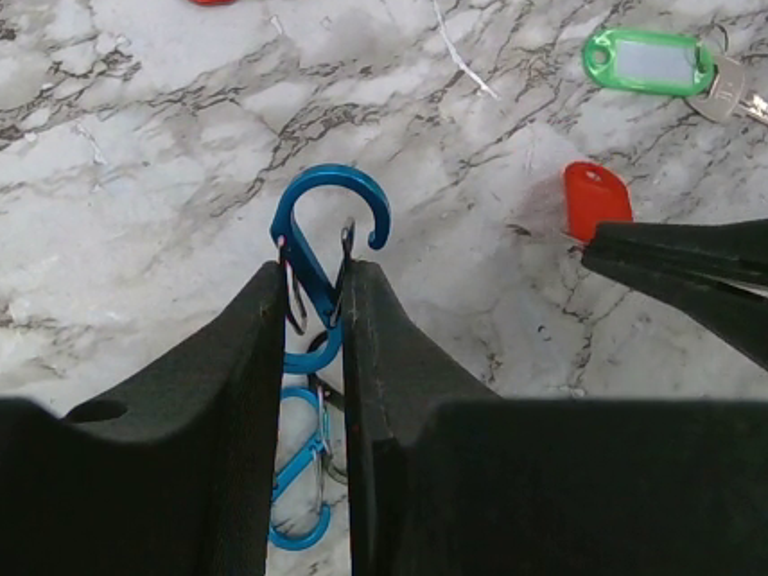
Along its longest axis, how long is the green-tagged key?

4.9 cm

Give your best guess for how wide the green-tagged key is.

2.2 cm

How long would a straight line from the green-tagged key at pixel (654, 63) to the white scrap at pixel (442, 27) be?

7.9 cm

